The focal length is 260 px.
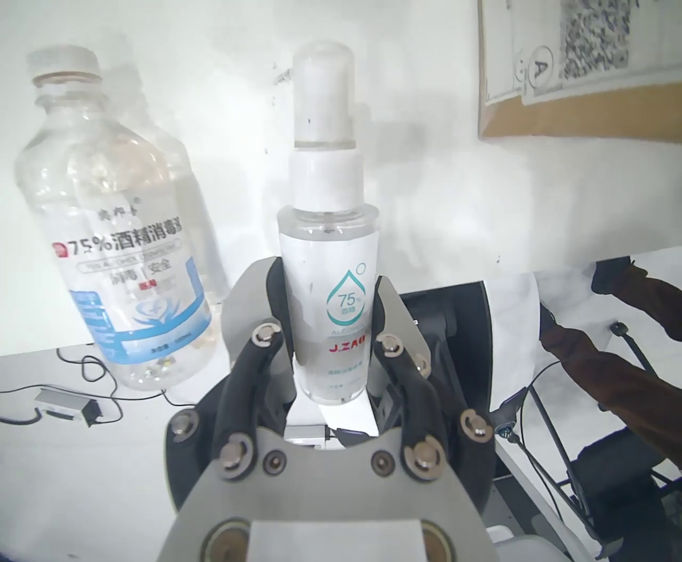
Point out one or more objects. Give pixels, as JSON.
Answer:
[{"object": "clear bottle", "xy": [118, 256]}]

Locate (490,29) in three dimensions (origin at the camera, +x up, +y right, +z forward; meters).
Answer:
(0.131, 0.082, 0.119)

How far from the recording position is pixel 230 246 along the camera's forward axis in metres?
0.177

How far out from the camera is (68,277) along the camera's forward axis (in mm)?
116

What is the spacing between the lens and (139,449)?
1.273 meters

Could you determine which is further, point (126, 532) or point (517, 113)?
point (126, 532)

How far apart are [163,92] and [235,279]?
119 mm

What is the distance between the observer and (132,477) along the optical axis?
1383mm

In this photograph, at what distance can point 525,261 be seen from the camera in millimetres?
189

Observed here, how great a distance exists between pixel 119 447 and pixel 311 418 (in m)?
1.070

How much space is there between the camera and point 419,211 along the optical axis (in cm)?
16.9

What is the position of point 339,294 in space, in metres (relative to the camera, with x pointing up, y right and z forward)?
(-0.005, 0.003, 0.102)

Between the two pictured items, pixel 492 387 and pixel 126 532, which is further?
pixel 126 532

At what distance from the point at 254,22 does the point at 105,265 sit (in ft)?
0.467

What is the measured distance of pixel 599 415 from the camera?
1273 millimetres

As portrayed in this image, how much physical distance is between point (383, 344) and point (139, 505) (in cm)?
237.9

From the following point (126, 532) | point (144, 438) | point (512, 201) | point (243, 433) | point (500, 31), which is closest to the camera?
point (243, 433)

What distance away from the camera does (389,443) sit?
6.2 centimetres
